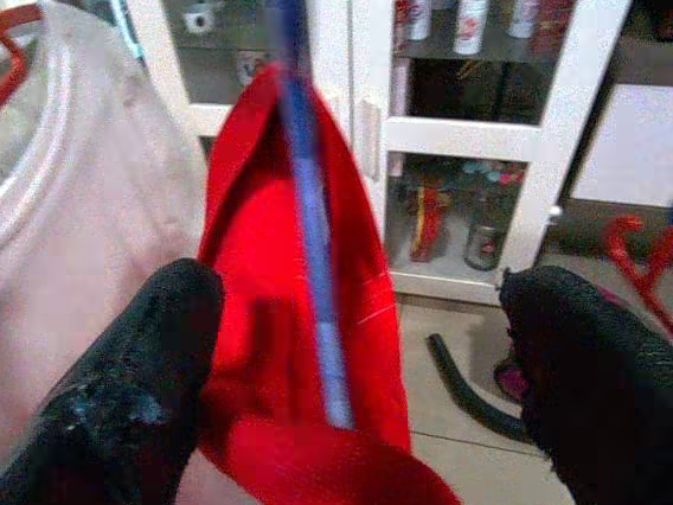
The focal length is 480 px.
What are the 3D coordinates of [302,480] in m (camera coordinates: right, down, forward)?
(-0.005, 0.033, 0.070)

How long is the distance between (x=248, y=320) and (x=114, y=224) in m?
0.190

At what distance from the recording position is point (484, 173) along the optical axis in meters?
0.851

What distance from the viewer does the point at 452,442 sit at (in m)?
0.831

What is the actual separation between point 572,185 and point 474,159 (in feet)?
0.550

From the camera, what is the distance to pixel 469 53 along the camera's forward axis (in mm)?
711

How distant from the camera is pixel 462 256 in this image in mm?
1031

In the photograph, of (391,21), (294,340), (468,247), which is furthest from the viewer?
(468,247)

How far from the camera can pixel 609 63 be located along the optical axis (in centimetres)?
66.9

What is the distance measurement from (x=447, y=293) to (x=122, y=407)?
3.360 ft

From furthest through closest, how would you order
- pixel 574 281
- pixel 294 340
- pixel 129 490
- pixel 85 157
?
pixel 85 157 → pixel 294 340 → pixel 574 281 → pixel 129 490

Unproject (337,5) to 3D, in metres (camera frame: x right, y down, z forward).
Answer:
(0.001, -0.335, 0.652)

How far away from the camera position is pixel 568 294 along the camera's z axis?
8.3cm

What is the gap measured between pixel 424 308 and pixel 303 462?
0.994m

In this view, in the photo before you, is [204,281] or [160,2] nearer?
[204,281]

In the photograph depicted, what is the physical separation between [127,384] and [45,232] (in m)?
0.209

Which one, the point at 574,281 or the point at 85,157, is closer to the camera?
the point at 574,281

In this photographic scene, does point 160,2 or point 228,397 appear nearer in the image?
point 228,397

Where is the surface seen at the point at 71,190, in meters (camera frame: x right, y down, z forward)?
(-0.140, -0.033, 0.253)

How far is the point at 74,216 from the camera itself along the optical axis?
254 mm

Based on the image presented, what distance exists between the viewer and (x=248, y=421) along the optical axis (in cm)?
8.3

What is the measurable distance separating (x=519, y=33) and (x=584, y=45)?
0.092 metres

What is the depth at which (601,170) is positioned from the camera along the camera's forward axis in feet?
2.602
